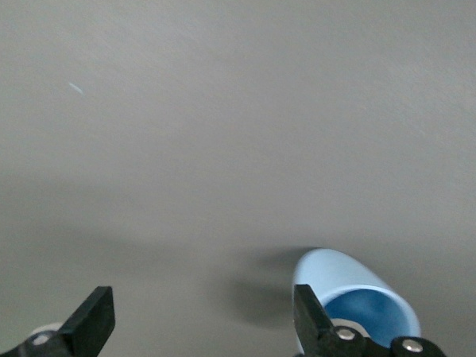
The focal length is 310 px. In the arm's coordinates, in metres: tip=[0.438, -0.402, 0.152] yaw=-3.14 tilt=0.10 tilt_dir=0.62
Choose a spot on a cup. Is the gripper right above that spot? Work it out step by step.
Cup: pixel (331, 274)
Going straight down, the gripper lands at: (226, 227)
Gap right in the picture: about 0.089 m
Gap up in the picture: about -0.019 m
Picture right, in the arm's axes = (cos(yaw), sin(yaw)) = (cos(-3.14), sin(-3.14)) = (-1.000, -0.002)
Picture up, in the arm's axes = (-sin(yaw), cos(yaw)) = (0.002, -1.000)
Move = gap right * picture right + gap up * picture up = 0.089 * (-1.000, -0.002) + (-0.019) * (0.002, -1.000) = (-0.089, 0.019) m
Target = tip + move = (0.438, -0.402) + (-0.089, 0.019) = (0.349, -0.383) m
Length of the move = sqrt((-0.089)^2 + 0.019^2) = 0.091 m
Lined up (within 0.02 m)? 0.091 >= 0.02, so no
